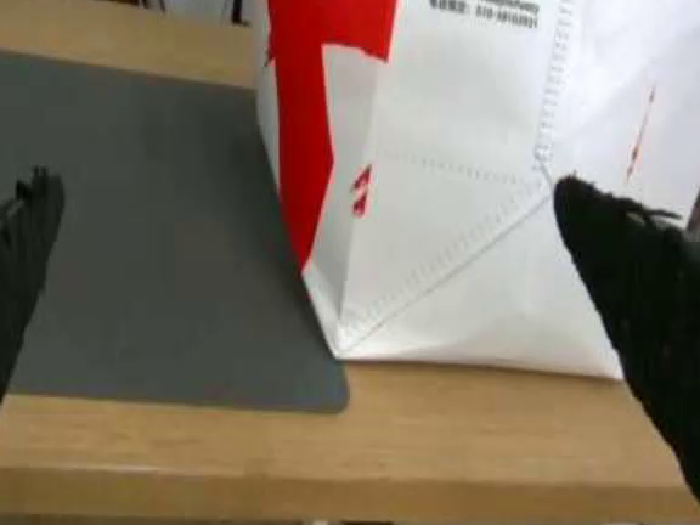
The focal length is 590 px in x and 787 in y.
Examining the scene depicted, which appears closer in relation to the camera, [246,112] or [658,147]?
[658,147]

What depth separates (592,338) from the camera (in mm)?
353

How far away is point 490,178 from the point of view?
310 millimetres

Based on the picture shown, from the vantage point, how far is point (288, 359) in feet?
1.128

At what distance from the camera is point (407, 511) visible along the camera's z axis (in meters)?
0.312

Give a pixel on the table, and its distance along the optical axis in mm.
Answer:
(360, 456), 308 mm

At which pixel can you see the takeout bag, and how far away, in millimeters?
(530,73), 296 millimeters

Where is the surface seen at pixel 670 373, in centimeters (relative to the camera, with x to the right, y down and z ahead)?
(5.2, 1.3, 10.7)

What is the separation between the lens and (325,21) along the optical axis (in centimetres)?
28.8

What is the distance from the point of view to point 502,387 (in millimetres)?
368

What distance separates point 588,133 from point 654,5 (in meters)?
0.053

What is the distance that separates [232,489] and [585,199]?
21.2cm

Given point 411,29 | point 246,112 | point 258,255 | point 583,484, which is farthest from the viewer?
point 246,112

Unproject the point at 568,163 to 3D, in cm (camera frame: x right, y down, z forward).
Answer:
(10.9, -3.9, 31.5)

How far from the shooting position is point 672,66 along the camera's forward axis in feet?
1.026

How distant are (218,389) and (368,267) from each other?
95 mm

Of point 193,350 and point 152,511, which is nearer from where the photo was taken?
point 152,511

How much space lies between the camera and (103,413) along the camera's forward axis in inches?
11.38
